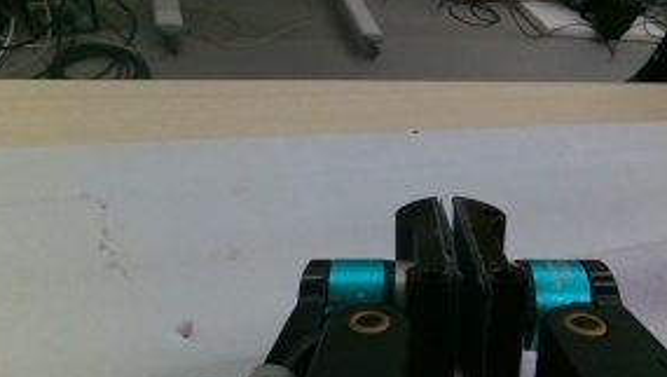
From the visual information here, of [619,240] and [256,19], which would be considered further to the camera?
[256,19]

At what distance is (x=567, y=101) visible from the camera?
0.338 metres

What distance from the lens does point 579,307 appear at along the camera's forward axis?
0.228ft

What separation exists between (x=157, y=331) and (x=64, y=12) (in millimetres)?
1438

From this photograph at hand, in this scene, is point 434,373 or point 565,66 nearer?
point 434,373

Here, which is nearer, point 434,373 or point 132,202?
point 434,373

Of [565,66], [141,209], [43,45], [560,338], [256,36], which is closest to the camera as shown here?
[560,338]

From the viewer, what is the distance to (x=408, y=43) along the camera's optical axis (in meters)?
1.725

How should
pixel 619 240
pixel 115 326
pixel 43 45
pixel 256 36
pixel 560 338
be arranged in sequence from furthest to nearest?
1. pixel 256 36
2. pixel 43 45
3. pixel 619 240
4. pixel 115 326
5. pixel 560 338

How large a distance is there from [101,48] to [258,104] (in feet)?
4.199

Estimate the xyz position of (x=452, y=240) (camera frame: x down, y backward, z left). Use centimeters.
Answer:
(1.0, -9.3, -2.2)

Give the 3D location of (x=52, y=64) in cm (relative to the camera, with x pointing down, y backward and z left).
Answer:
(-29.2, -131.5, 66.0)

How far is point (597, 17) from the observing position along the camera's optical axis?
207.5 cm

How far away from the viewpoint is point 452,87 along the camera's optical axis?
0.331 meters

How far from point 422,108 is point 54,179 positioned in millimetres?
191

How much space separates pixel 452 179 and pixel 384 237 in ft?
0.179

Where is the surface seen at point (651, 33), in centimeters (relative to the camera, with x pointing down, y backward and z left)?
(-69.4, -214.6, -142.2)

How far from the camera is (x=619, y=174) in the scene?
0.263 meters

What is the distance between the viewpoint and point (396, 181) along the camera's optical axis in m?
0.231

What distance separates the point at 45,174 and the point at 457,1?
6.877 feet

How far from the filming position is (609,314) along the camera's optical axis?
0.068m

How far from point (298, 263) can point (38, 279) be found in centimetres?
8.2

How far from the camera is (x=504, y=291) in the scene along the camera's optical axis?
0.238 ft
